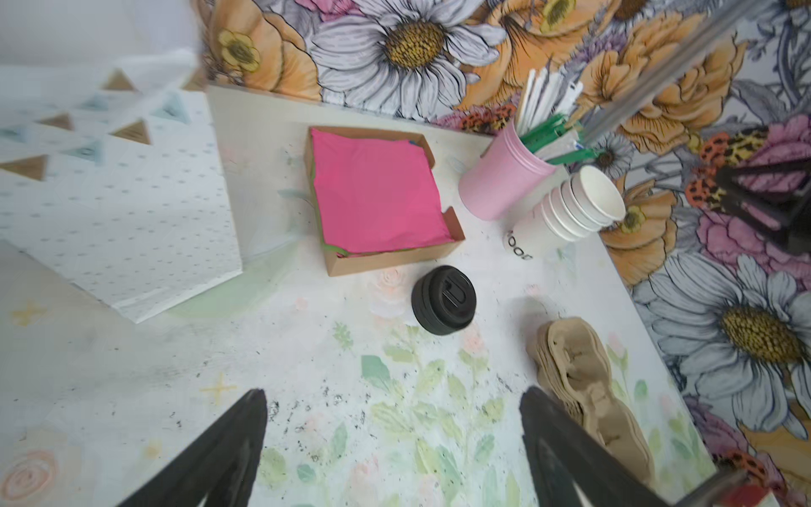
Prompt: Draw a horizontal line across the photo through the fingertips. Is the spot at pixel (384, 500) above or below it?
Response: below

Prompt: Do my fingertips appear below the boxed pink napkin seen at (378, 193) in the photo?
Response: yes

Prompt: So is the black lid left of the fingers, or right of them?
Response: right

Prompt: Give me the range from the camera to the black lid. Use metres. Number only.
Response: 0.387

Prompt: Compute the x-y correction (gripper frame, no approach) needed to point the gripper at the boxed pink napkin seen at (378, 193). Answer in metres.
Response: 0.028 to the left, then 0.042 down

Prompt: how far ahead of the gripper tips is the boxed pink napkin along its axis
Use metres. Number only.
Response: 0.360

